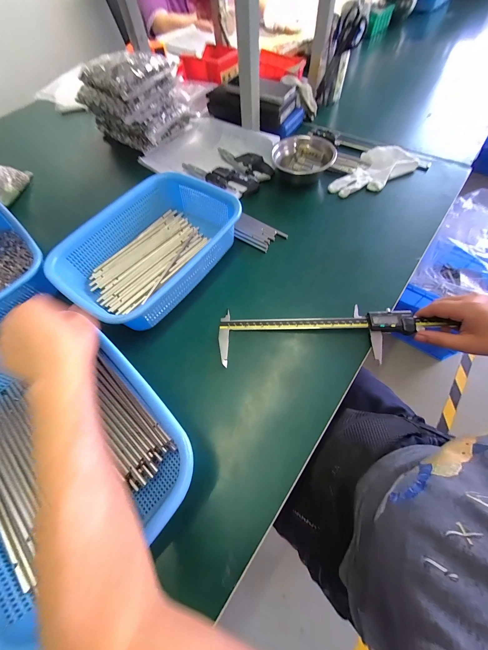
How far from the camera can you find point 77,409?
0.657ft

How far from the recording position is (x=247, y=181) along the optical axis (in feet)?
1.706

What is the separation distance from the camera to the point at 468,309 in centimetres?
29.5

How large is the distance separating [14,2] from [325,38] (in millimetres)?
1455

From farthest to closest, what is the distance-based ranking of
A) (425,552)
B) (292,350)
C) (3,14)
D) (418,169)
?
(3,14)
(418,169)
(292,350)
(425,552)

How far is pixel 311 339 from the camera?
1.173 ft

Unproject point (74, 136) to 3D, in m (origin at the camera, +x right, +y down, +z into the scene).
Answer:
(-0.517, -0.575, 0.747)

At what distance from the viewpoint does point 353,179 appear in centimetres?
49.4

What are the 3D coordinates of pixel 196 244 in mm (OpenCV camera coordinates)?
(-84, -144, 439)

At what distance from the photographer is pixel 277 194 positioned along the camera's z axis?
52.1cm

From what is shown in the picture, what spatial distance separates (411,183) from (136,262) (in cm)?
55.7

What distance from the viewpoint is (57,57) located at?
47.25 inches

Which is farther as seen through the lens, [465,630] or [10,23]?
[10,23]

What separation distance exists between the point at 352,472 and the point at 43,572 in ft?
1.099

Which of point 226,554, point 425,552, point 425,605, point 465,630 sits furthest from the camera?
point 226,554

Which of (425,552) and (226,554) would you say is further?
(226,554)

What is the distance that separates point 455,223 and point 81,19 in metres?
1.861

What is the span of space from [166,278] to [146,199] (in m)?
0.166

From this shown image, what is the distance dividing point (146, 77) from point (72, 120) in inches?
15.47

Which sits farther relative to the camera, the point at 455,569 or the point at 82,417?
the point at 82,417

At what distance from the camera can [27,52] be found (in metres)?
1.180

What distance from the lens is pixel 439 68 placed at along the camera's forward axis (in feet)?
4.176

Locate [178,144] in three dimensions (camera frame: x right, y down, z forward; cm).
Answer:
(-16.5, -45.8, 61.9)
